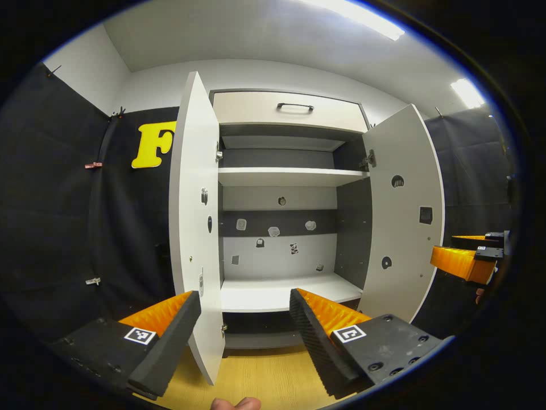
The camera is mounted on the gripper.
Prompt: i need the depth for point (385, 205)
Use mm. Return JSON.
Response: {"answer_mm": 449}

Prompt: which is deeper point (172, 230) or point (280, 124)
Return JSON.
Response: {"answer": "point (280, 124)"}

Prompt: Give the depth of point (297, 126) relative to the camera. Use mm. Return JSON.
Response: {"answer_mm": 522}

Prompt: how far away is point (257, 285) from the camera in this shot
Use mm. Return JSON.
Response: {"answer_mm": 691}

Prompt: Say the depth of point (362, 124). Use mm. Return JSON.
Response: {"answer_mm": 527}

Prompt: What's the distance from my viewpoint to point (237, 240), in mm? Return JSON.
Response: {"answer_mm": 771}

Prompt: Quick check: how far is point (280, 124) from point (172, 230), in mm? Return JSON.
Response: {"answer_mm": 461}

